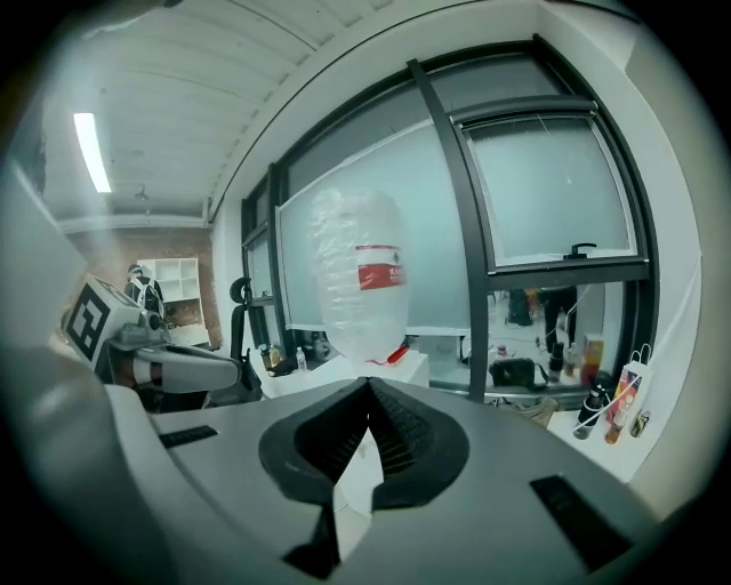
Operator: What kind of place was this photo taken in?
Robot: An indoor room with large windows
Operator: please estimate depth for the point at (360, 275)
Reply in plain English.
Robot: Maybe 0.383 m.
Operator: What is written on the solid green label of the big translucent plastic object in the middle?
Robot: The label isn't green; it's red and white.
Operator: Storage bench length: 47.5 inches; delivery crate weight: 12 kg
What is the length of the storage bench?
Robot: 47.5 inches
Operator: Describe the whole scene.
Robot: A gray gripper with dark, pointed fingers is in the foreground of an indoor room, facing a large translucent plastic object with a red and white label. Behind it are dark-framed windows with frosted panes, and several bottles stand on a white ledge at the right. On the left are a black and white square marker, a gray mechanical part, a white shelf and a lit ceiling light.
